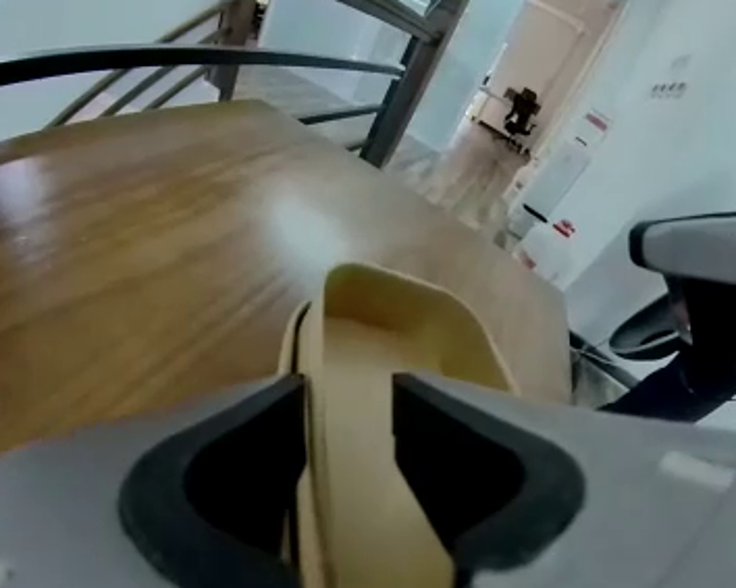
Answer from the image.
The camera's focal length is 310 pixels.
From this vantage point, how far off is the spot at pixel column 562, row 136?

Its depth is about 6.7 ft.

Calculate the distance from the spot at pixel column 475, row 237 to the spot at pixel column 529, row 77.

Around 16.9 ft.

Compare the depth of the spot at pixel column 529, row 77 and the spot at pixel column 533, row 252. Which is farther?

The spot at pixel column 529, row 77, it's more distant.

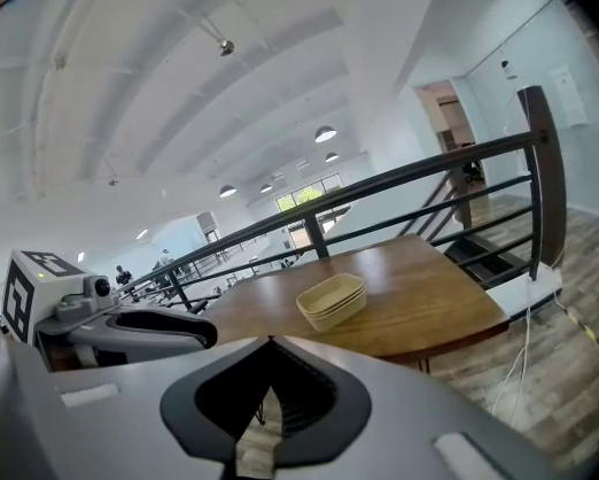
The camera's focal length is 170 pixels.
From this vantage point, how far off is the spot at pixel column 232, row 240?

Its depth is about 3.4 ft.

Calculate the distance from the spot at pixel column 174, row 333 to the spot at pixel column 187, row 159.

Around 17.2 ft.

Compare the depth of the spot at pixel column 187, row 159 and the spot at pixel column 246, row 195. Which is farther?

The spot at pixel column 246, row 195, it's more distant.

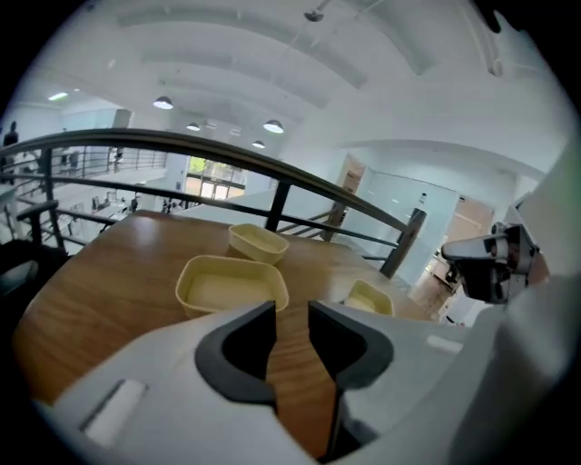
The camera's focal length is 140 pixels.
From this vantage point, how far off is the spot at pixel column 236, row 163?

Its depth is about 1.5 ft.

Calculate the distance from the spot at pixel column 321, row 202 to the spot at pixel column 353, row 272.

Around 6.9 ft.

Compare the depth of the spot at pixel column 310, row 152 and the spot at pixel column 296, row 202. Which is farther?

The spot at pixel column 310, row 152, it's more distant.

